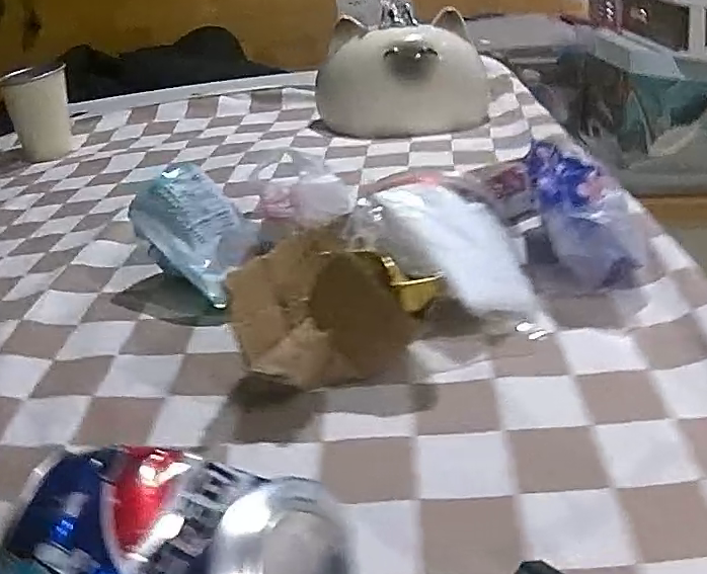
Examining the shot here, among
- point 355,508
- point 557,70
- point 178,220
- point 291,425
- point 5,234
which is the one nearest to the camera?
point 355,508

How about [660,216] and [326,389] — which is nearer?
[326,389]

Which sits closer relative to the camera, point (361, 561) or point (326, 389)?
point (361, 561)

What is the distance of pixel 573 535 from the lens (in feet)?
0.825

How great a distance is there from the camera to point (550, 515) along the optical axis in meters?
0.262

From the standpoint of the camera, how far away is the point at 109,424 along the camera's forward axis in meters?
0.334

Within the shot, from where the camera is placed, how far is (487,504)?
0.271m

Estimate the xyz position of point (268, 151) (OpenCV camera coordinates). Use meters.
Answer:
(-0.078, -0.130, 0.709)

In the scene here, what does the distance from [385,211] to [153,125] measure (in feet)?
1.773

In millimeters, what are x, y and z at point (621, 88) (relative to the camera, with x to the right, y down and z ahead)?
(468, -351, 1228)

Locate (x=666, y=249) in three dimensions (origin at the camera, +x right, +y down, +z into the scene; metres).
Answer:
(0.192, -0.027, 0.435)

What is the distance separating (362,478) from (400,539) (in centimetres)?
3.8

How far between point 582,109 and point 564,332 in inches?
44.33

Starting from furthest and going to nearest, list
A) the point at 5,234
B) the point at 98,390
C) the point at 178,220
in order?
1. the point at 5,234
2. the point at 178,220
3. the point at 98,390

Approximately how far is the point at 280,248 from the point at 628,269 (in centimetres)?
20.0

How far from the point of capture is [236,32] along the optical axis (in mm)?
1665

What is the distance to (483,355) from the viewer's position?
0.366 m

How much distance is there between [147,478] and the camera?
0.216 m

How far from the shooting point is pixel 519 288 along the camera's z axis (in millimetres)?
389

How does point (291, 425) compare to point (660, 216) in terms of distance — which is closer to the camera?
point (291, 425)

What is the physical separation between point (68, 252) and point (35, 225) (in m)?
0.094

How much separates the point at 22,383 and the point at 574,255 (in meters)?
0.305

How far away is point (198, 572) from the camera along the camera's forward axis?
18.2cm
